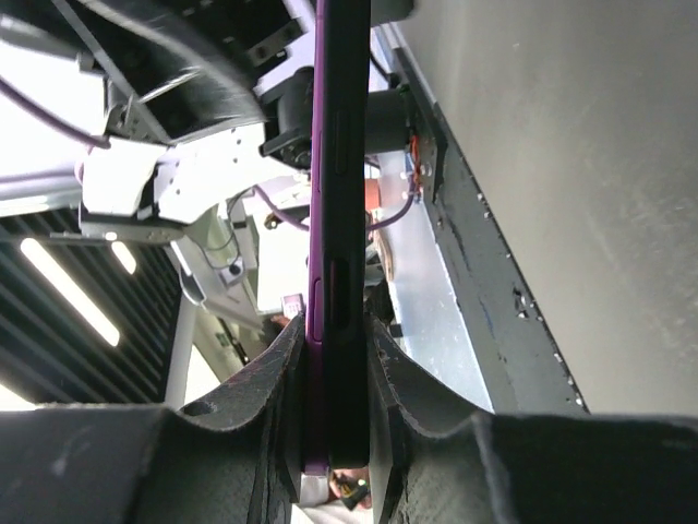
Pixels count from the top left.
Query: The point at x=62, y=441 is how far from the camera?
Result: 1.3 in
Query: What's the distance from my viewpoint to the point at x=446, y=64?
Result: 13.0 in
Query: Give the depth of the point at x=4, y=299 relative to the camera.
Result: 96.1 in
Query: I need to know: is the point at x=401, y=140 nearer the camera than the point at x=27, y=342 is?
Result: yep
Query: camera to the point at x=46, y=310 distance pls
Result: 108.8 in
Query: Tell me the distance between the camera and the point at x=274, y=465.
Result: 2.9 in
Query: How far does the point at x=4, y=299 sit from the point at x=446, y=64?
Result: 117.1 in
